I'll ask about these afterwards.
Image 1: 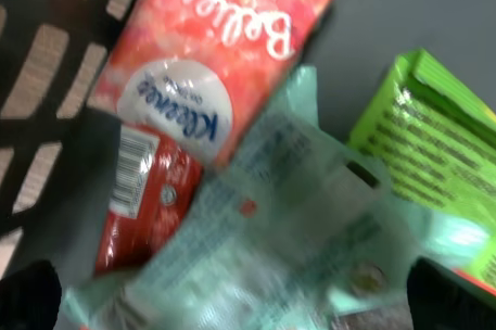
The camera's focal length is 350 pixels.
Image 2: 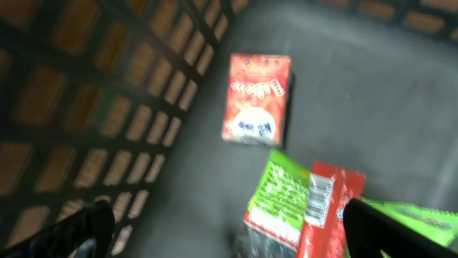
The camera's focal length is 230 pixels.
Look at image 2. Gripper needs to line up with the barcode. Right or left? Right
